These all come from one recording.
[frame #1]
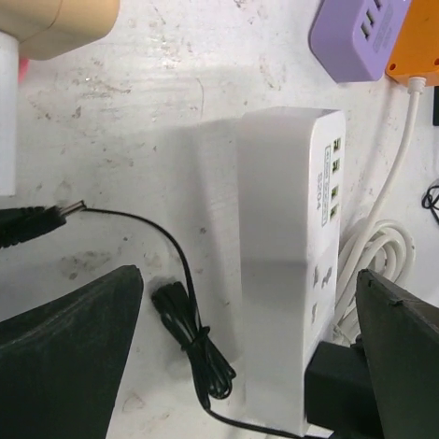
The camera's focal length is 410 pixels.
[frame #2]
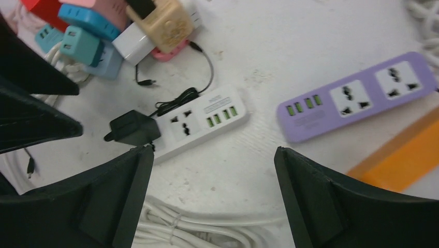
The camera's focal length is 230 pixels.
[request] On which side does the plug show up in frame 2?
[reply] left
